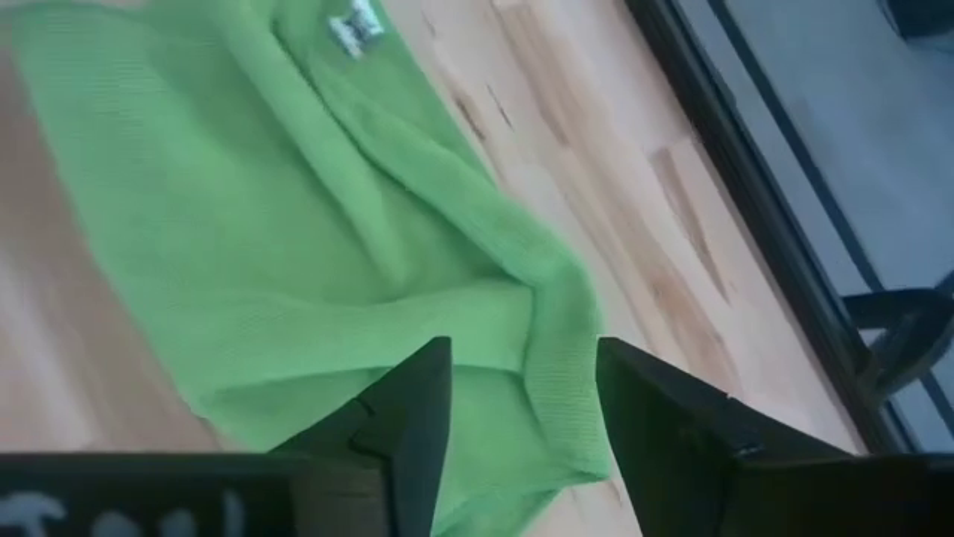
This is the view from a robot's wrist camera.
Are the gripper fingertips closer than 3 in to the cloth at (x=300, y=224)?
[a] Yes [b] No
b
